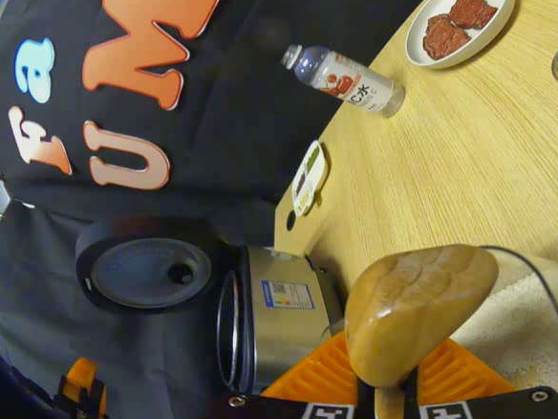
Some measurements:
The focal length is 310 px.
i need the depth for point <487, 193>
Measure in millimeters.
Roughly 229mm from the viewpoint.

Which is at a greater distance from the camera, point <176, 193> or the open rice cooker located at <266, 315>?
Probably point <176, 193>.

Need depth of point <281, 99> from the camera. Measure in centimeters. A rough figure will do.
Roughly 71cm.

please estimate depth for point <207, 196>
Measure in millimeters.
Around 1037mm.

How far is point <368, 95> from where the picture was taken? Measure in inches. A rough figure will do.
16in, roughly.

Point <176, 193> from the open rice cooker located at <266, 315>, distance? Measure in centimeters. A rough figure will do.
Around 80cm.

